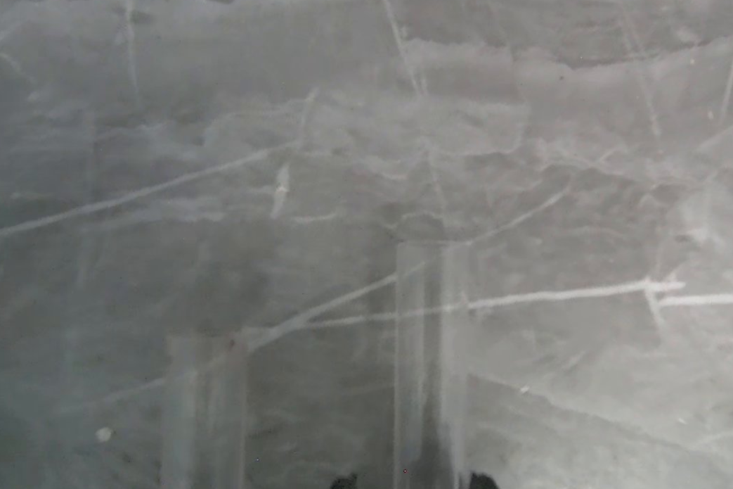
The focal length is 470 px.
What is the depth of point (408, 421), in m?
0.104
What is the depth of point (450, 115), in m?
0.111
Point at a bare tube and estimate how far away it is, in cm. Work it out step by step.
Pixel: (436, 321)
Opposite edges: (394, 448), (464, 449)
Size in the image = sqrt((464 - 394)**2 + (449 - 448)**2) = 70 px
Actual size ~ 1.5 cm
Distance from the camera = focal length * actual size / size in the image = 470 * 1.5 / 70 = 10.1 cm
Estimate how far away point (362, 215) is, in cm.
10.8
